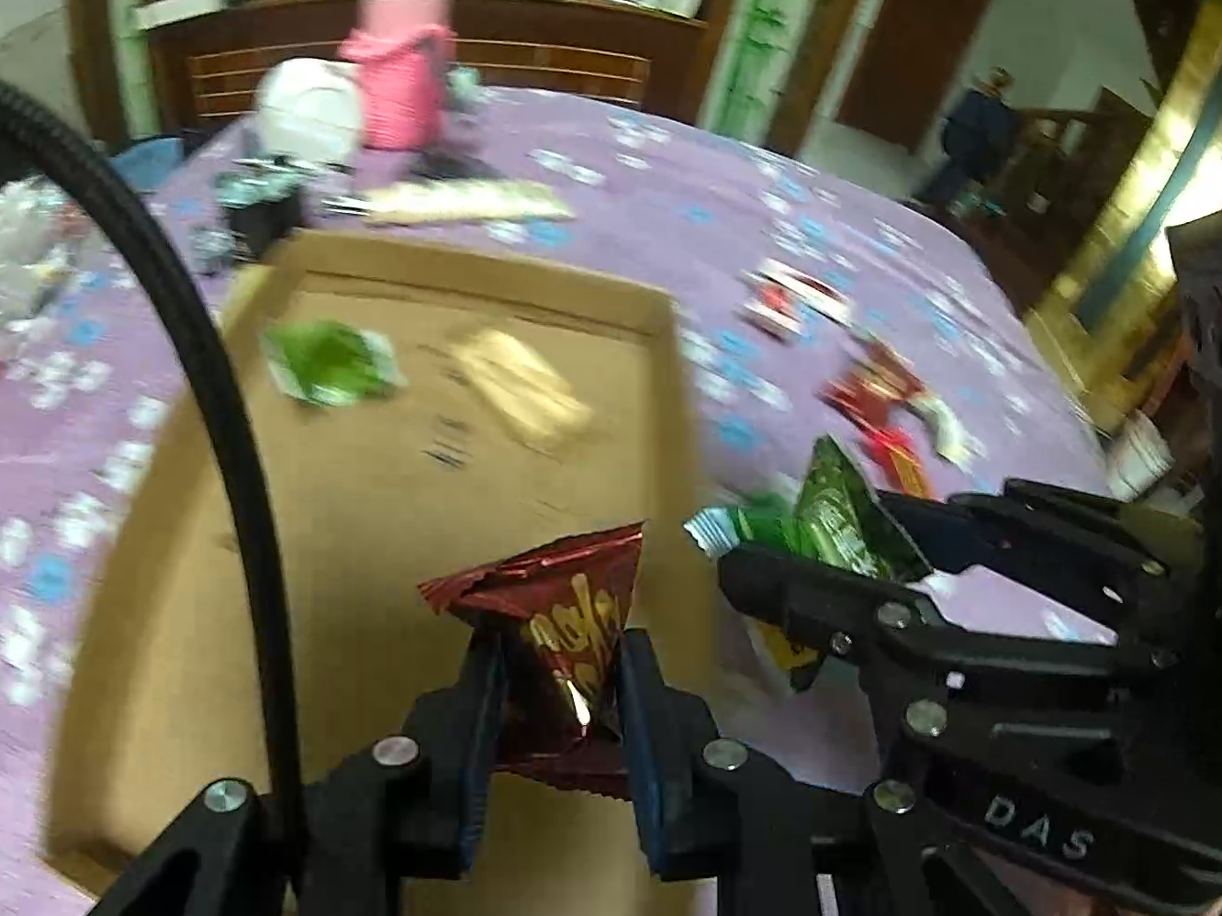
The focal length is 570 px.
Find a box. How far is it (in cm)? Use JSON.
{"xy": [559, 914], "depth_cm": 14.9}
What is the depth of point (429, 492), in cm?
22.0
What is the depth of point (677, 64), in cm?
84.7
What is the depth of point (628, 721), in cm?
9.0
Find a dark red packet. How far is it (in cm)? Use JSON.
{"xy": [564, 596], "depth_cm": 11.0}
